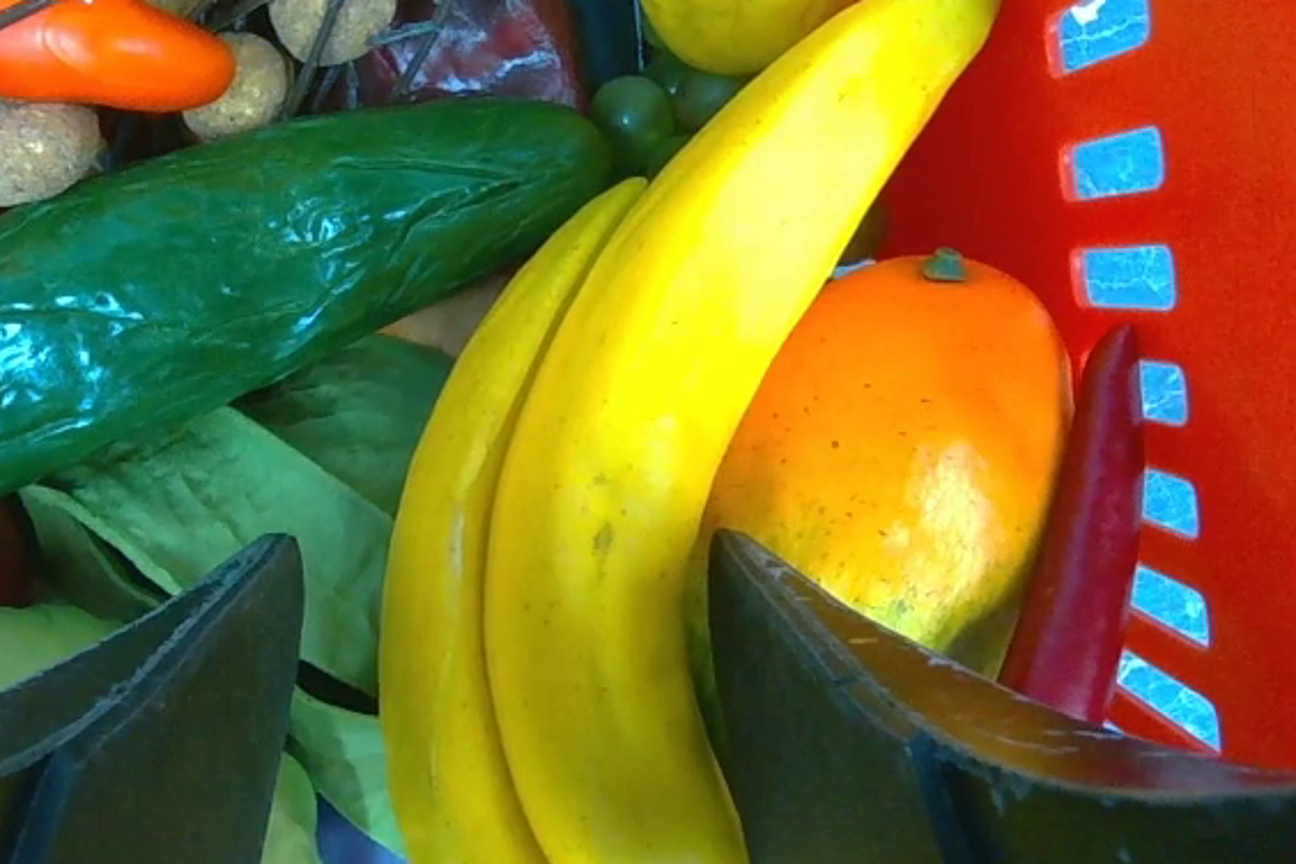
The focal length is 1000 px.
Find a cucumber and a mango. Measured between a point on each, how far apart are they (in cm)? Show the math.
Cucumber: at (97, 313), depth: about 15.9 cm
Mango: at (906, 428), depth: about 13.2 cm
Gap across the image: about 12.0 cm
Depth gap = 15.9 - 13.2 = 2.7 cm
Total distance = sqrt(gap across the image^2 + depth gap^2) = sqrt(12.0^2 + 2.7^2) = 12.3 cm
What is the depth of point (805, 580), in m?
0.119
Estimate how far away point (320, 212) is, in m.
0.164
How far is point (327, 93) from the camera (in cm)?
18.3
